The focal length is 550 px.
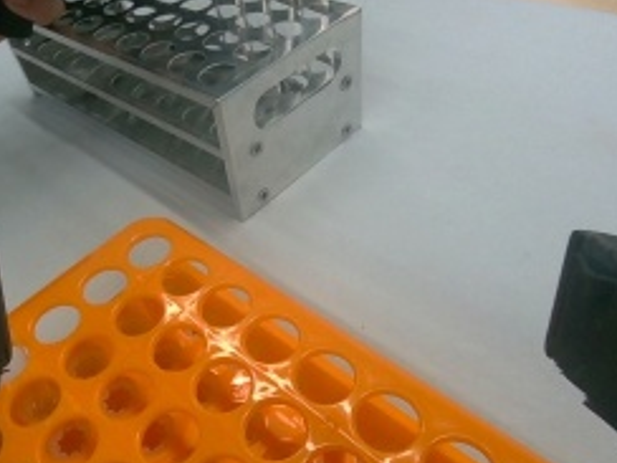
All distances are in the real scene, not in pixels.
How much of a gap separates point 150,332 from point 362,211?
0.464 feet

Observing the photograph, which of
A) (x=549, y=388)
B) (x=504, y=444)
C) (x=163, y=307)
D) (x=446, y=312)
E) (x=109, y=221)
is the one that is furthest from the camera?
(x=109, y=221)

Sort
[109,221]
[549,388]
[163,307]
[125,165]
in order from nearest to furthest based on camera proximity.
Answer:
1. [163,307]
2. [549,388]
3. [109,221]
4. [125,165]

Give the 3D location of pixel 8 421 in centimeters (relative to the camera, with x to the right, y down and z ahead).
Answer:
(-9.5, 6.0, 16.1)

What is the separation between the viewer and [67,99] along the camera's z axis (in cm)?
37.5

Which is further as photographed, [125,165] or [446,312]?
[125,165]

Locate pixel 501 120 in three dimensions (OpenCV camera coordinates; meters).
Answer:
(0.109, -0.063, 0.334)

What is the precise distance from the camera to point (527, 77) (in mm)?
364

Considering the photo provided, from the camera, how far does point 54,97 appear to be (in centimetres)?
38.8

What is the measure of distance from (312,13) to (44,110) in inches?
8.90

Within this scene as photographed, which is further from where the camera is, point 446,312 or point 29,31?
point 29,31

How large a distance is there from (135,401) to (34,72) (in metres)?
0.31

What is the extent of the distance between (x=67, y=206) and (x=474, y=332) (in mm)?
231

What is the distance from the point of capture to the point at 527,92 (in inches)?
13.86

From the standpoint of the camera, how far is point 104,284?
0.726 feet

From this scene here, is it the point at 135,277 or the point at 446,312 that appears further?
the point at 446,312

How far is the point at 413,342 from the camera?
0.23 meters

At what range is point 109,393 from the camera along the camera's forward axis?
17.0cm

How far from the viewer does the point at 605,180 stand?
0.29m

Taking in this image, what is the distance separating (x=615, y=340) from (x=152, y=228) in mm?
176

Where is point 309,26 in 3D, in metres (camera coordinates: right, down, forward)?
(-0.001, -0.101, 0.279)

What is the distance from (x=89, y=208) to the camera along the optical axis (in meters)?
0.31

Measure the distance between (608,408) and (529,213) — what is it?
20.9cm
